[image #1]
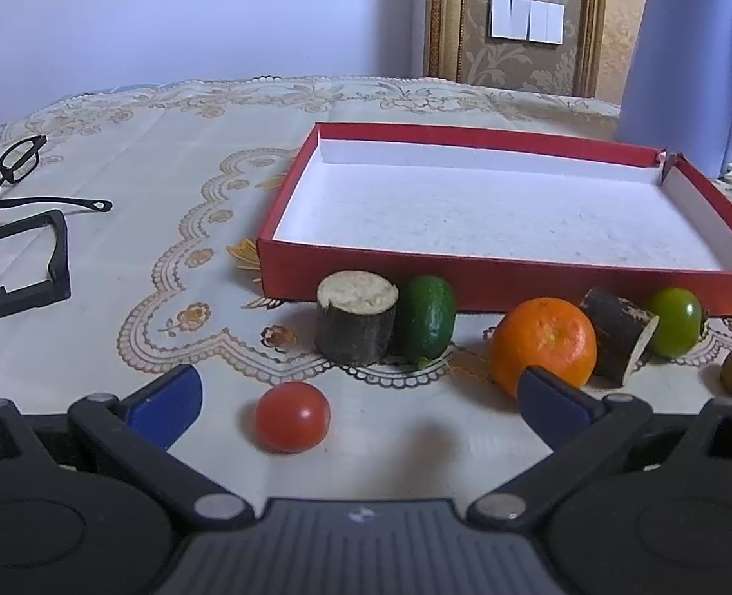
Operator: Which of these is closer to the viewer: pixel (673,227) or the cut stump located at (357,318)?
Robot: Comparing pixel (673,227) and the cut stump located at (357,318), the smaller distance from the camera belongs to the cut stump located at (357,318).
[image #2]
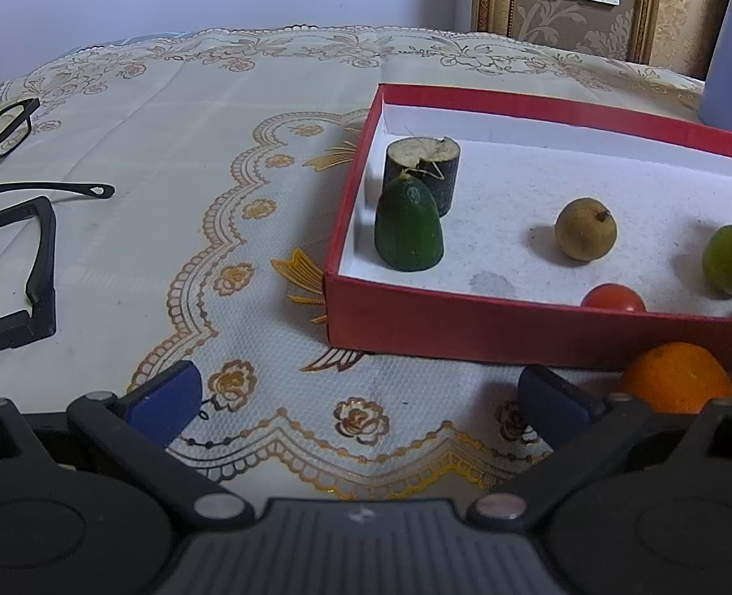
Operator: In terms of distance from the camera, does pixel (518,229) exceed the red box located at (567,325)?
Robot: yes
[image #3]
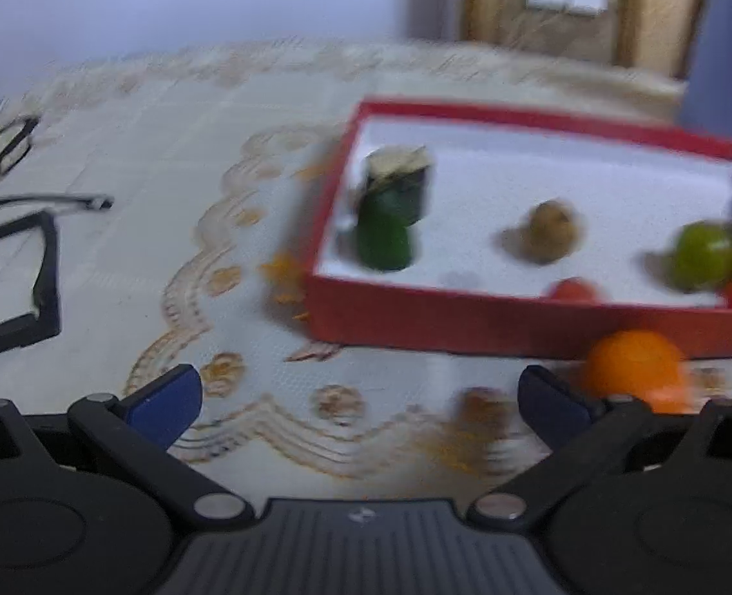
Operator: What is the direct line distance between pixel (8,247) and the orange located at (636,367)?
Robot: From pixel (8,247) to the orange located at (636,367) it is 318 mm.
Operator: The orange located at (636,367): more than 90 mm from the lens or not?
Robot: yes
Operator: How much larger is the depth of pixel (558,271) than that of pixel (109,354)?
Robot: From the viewpoint, pixel (558,271) is farther than pixel (109,354) by approximately 38 mm.
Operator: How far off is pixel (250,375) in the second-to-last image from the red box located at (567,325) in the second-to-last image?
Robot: The real-world distance between the red box located at (567,325) in the second-to-last image and pixel (250,375) in the second-to-last image is approximately 104 mm.
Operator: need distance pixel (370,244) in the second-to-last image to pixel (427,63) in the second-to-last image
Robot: The actual distance between pixel (370,244) in the second-to-last image and pixel (427,63) in the second-to-last image is close to 281 mm.
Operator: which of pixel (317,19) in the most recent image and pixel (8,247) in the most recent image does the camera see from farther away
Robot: Of the pair pixel (317,19) in the most recent image and pixel (8,247) in the most recent image, the one farther out is pixel (317,19) in the most recent image.
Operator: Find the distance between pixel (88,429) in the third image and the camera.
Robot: The distance from the camera to pixel (88,429) in the third image comes out to 79 mm.
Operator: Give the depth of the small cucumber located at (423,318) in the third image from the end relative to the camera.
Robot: The range from the camera to the small cucumber located at (423,318) in the third image from the end is 200 mm.
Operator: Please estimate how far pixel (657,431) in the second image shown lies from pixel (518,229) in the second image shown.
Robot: The direct distance between pixel (657,431) in the second image shown and pixel (518,229) in the second image shown works out to 152 mm.
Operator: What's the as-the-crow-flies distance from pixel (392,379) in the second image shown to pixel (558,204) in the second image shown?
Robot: Measured point to point, pixel (392,379) in the second image shown and pixel (558,204) in the second image shown are 142 mm apart.
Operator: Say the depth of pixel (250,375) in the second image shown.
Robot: The z-distance from the camera to pixel (250,375) in the second image shown is 157 mm.
